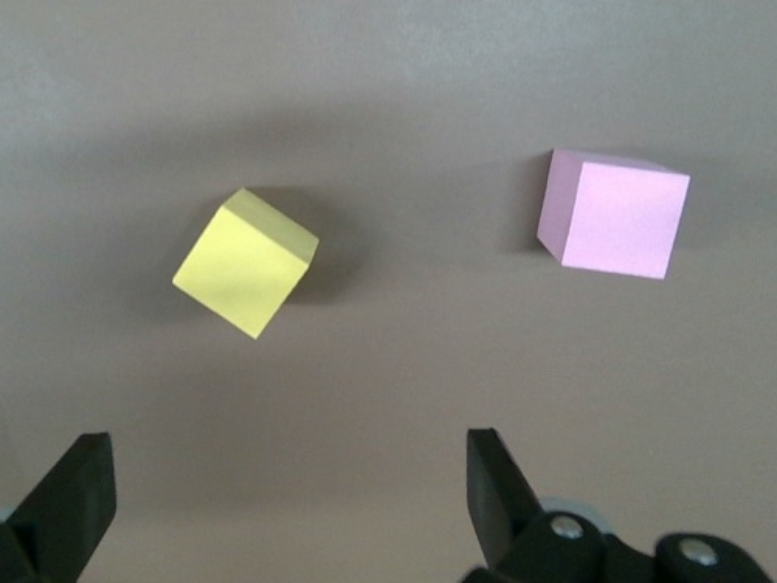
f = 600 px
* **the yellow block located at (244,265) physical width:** 6cm.
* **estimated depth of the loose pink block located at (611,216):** 33cm.
